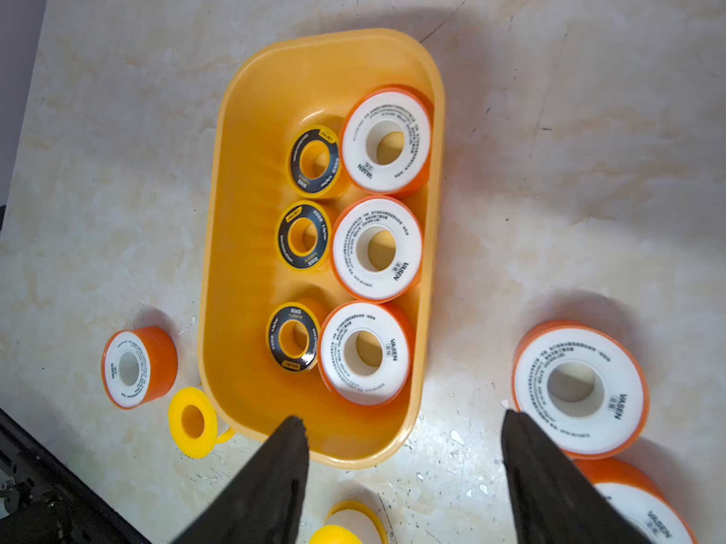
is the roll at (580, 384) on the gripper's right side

Yep

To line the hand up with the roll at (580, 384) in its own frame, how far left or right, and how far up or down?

Right: 11.2 centimetres / down: 7.5 centimetres

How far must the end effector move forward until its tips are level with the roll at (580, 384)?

8.6 centimetres

